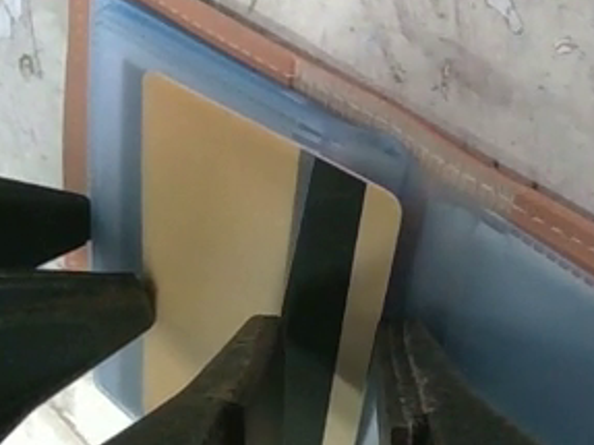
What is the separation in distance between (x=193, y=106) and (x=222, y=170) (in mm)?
13

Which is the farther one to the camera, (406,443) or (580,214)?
(580,214)

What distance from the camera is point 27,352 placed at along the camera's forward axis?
0.530 ft

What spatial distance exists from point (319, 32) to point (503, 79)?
0.034 m

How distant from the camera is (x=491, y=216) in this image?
5.15 inches

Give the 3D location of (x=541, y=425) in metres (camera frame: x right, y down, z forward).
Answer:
(0.037, 0.031, 0.134)

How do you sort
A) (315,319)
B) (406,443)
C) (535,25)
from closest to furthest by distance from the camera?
1. (406,443)
2. (535,25)
3. (315,319)

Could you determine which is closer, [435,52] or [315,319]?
[435,52]

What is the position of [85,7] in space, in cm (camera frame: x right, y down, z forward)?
(-4.2, -4.3, 18.4)

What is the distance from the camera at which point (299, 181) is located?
149 mm

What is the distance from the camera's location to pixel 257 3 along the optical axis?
151 millimetres

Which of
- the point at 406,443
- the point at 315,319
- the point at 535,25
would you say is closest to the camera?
the point at 406,443

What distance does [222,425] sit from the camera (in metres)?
0.098

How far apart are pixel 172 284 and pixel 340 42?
0.208 feet

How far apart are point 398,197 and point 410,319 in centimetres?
1.9

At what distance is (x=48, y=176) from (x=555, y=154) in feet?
0.442

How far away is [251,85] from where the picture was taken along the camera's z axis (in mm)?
153

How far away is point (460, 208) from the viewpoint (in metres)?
0.134

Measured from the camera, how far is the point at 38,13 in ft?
0.650

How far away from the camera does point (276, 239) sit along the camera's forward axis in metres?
0.156

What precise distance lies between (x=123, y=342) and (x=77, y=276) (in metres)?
0.020

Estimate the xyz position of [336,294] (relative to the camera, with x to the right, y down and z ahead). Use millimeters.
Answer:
(7, 12, 152)

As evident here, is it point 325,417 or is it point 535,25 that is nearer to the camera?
point 535,25
